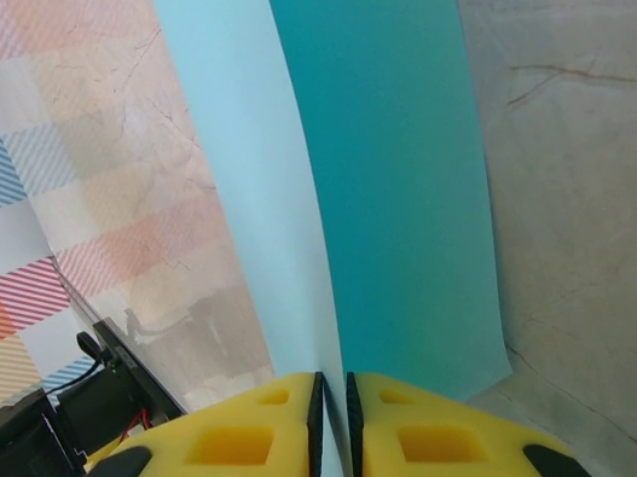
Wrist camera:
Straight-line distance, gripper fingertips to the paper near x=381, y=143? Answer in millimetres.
51

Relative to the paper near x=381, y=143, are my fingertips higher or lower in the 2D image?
lower

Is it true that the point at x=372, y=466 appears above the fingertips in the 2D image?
no

